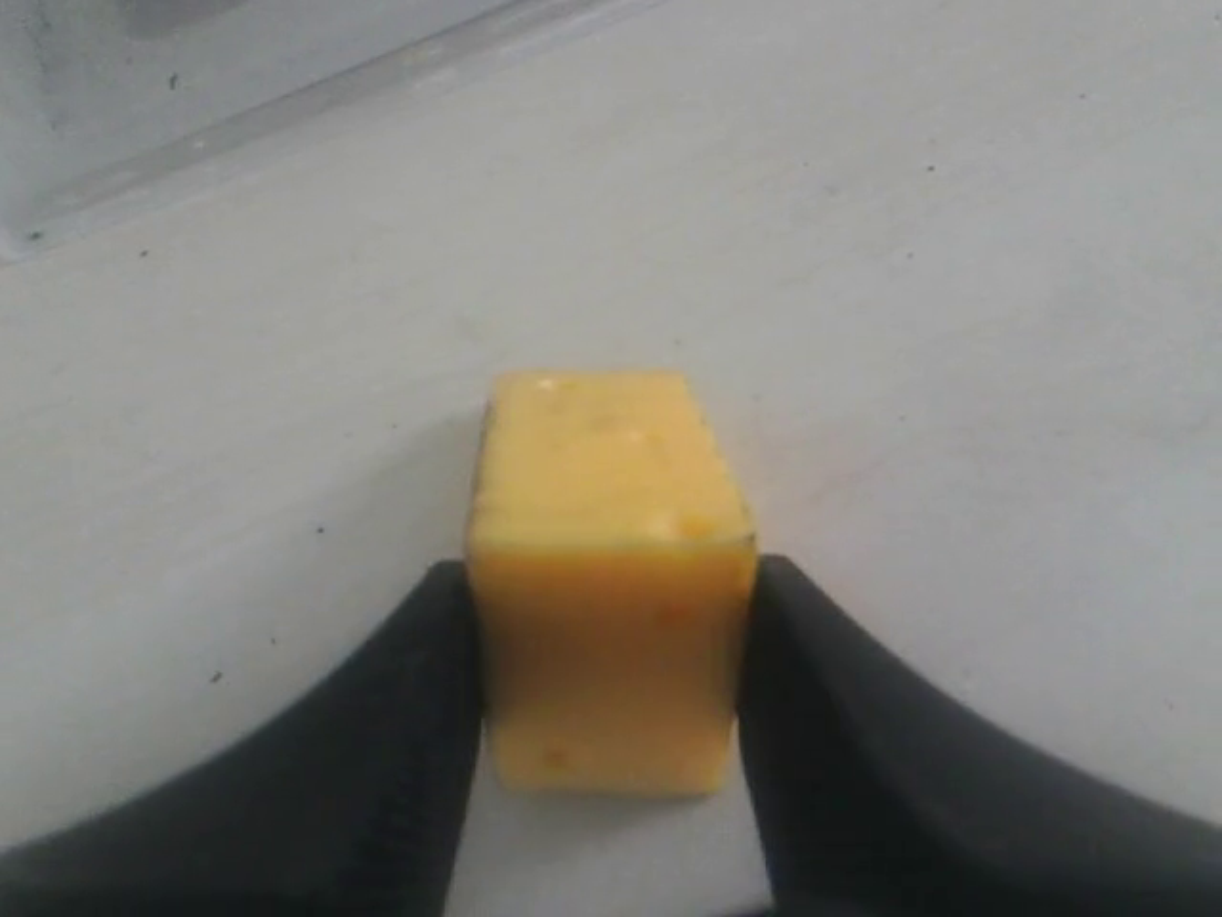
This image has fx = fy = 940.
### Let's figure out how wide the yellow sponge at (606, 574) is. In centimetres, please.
roughly 3.3 cm

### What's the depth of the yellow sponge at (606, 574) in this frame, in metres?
roughly 0.107 m

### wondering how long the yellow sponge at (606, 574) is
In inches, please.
roughly 2.5 in

